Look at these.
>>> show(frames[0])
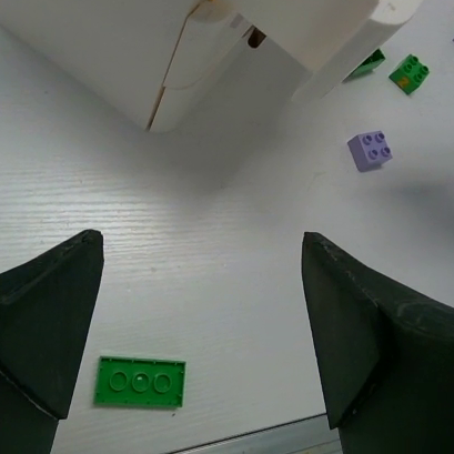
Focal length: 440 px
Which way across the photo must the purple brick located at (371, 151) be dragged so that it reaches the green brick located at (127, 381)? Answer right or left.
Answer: left
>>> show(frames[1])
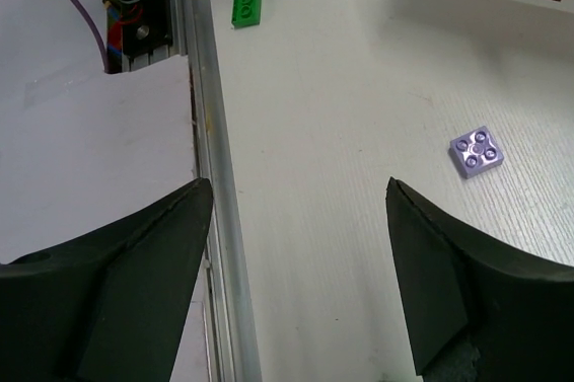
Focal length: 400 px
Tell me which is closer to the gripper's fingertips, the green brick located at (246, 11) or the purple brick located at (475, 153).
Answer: the purple brick
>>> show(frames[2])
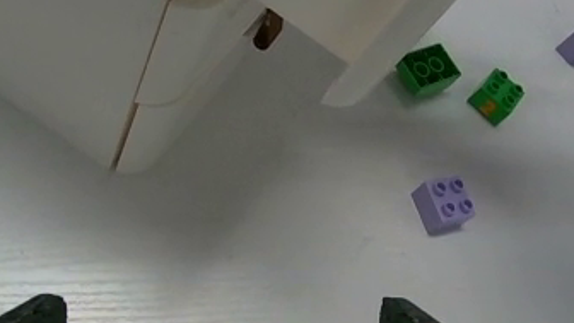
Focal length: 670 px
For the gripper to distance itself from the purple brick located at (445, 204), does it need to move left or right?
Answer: left
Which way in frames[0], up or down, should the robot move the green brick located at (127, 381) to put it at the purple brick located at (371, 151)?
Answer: up
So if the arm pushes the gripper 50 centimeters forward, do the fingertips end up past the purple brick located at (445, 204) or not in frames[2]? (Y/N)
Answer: Y
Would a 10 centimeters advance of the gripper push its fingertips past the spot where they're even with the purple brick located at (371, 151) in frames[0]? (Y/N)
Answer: N
